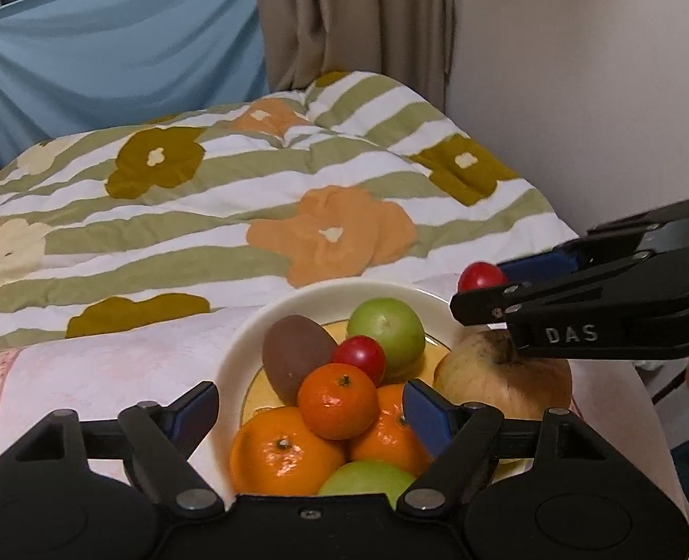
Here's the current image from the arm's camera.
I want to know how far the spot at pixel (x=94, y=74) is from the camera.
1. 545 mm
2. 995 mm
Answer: 2
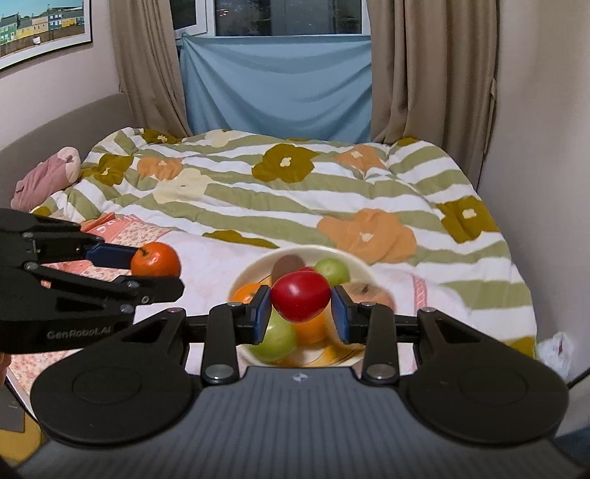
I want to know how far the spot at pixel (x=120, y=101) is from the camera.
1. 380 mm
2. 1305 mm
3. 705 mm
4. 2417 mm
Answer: 2
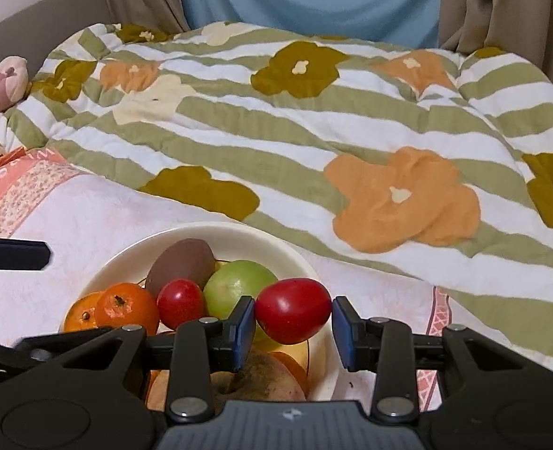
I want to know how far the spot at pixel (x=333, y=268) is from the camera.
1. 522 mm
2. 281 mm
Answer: 2
